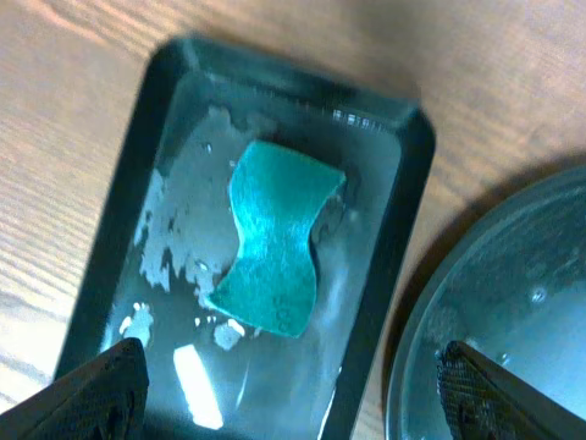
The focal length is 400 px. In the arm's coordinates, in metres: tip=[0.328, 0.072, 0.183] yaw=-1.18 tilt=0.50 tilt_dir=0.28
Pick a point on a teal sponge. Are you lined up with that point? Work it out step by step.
Teal sponge: at (275, 236)
Where the gripper would land: (276, 284)
Error right in the image ~ -0.002 m
Error up in the image ~ 0.030 m
Image right, in the arm's axes = (cos(yaw), sin(yaw)) = (cos(-1.18), sin(-1.18)) = (0.381, -0.925)
Image up, in the arm's axes = (-sin(yaw), cos(yaw)) = (0.925, 0.381)
Move = error right * image right + error up * image up = -0.002 * (0.381, -0.925) + 0.030 * (0.925, 0.381) = (0.027, 0.013) m
Goal = tip + move = (0.328, 0.072) + (0.027, 0.013) = (0.355, 0.085) m
Length of the move = sqrt(0.027**2 + 0.013**2) = 0.030 m
Lined up (within 0.02 m)? 0.030 >= 0.02, so no
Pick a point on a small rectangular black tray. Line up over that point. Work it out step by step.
Small rectangular black tray: at (132, 159)
Where the gripper would land: (276, 284)
Error right in the image ~ -0.095 m
Error up in the image ~ 0.079 m
Image right, in the arm's axes = (cos(yaw), sin(yaw)) = (cos(-1.18), sin(-1.18)) = (0.381, -0.925)
Image up, in the arm's axes = (-sin(yaw), cos(yaw)) = (0.925, 0.381)
Move = error right * image right + error up * image up = -0.095 * (0.381, -0.925) + 0.079 * (0.925, 0.381) = (0.037, 0.118) m
Goal = tip + move = (0.328, 0.072) + (0.037, 0.118) = (0.365, 0.190) m
Length of the move = sqrt(0.037**2 + 0.118**2) = 0.124 m
Lined up already (within 0.02 m)? 0.124 >= 0.02, so no
